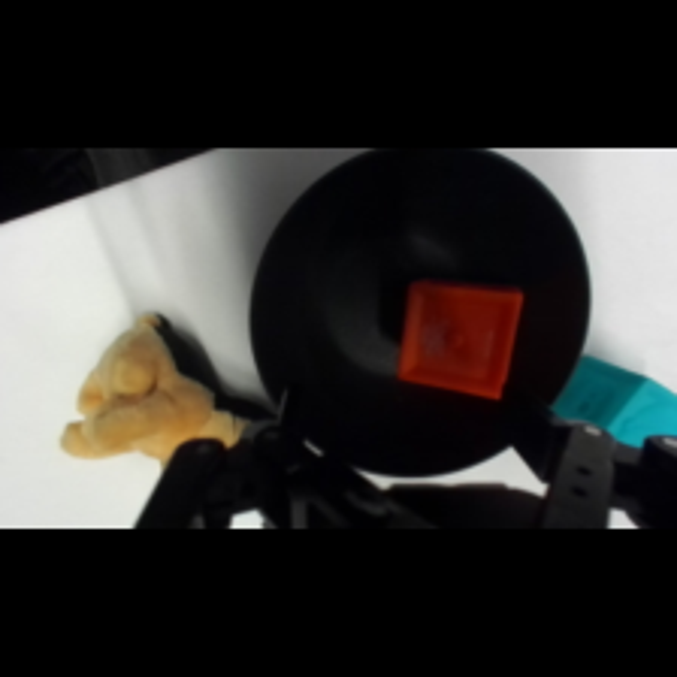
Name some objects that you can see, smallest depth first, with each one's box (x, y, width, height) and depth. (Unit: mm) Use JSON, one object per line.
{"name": "tan teddy bear", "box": [63, 314, 185, 151], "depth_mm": 190}
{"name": "red square container", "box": [399, 281, 124, 118], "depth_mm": 199}
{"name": "teal plastic container", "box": [553, 357, 124, 90], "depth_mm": 215}
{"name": "black bowl", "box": [251, 151, 338, 327], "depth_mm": 237}

